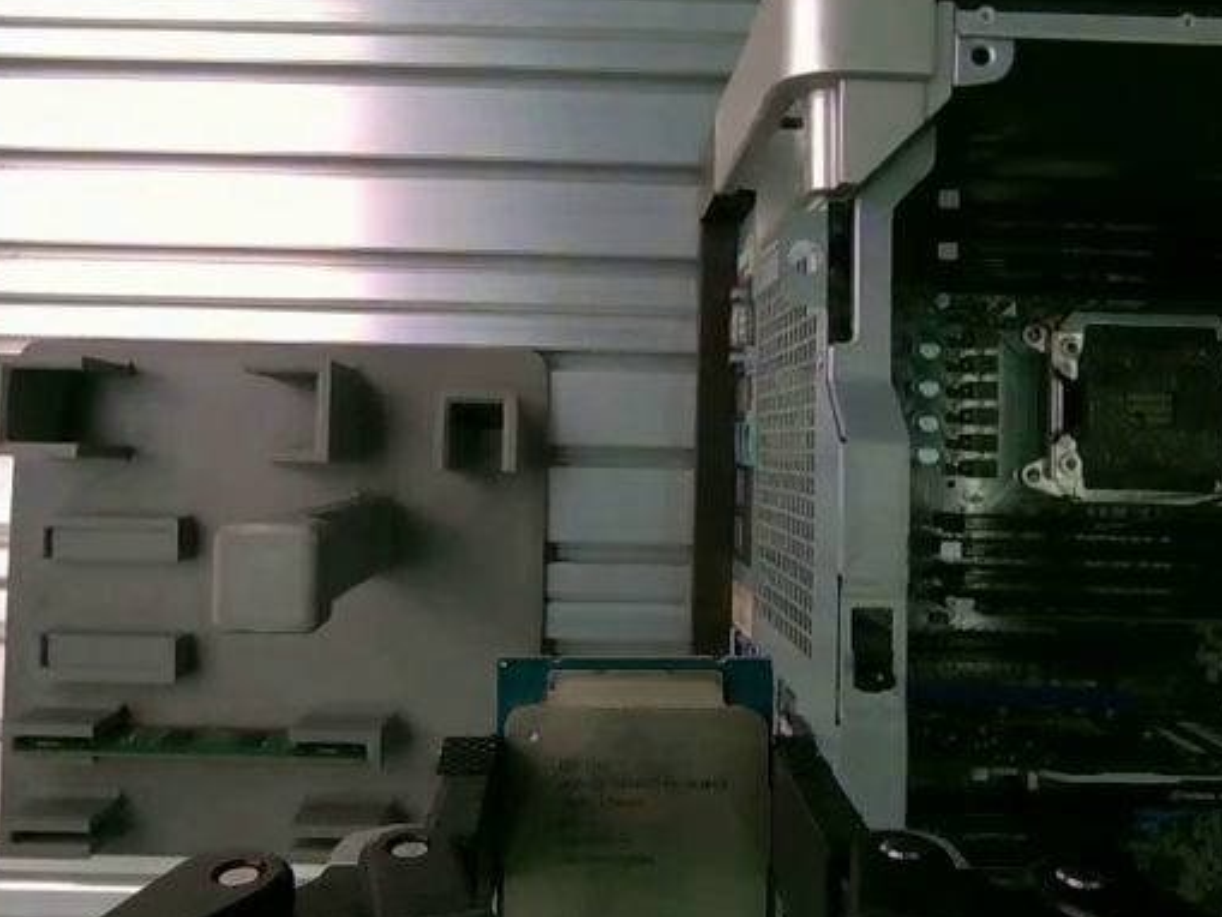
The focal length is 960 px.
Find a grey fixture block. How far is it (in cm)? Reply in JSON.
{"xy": [78, 536], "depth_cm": 37.7}
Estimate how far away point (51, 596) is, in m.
0.384
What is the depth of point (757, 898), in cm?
15.0
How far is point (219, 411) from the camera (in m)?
0.389
